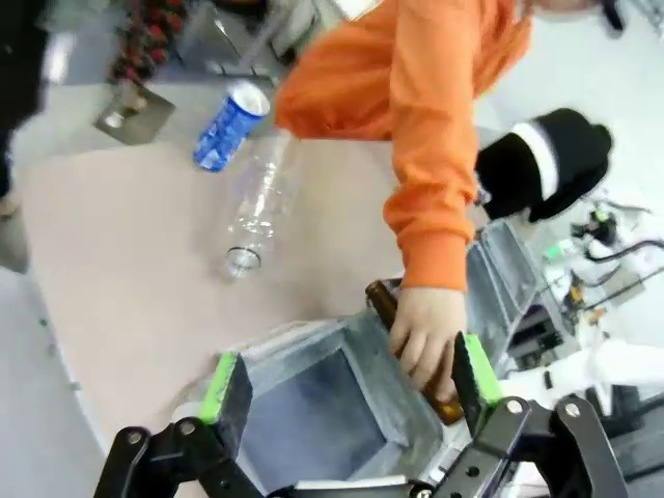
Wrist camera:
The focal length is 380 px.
farther item, the surface at (334, 205) vs the blue can @ (230, 128) ... The surface at (334, 205)
more remote of the surface at (644, 119) and the surface at (489, 316) ... The surface at (644, 119)
range to the surface at (410, 394) ... 0.49 meters
